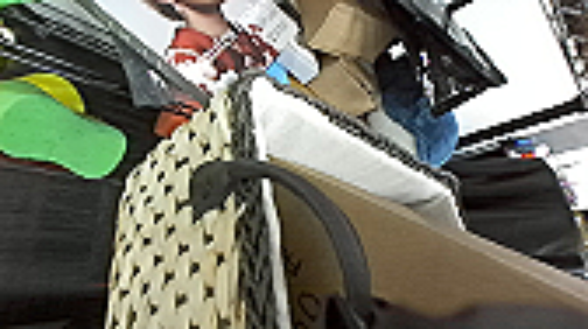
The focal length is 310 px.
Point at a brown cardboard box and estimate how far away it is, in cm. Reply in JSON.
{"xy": [348, 29], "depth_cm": 50.6}
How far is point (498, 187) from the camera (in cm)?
133.0
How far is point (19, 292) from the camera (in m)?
0.694
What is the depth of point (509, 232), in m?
1.240
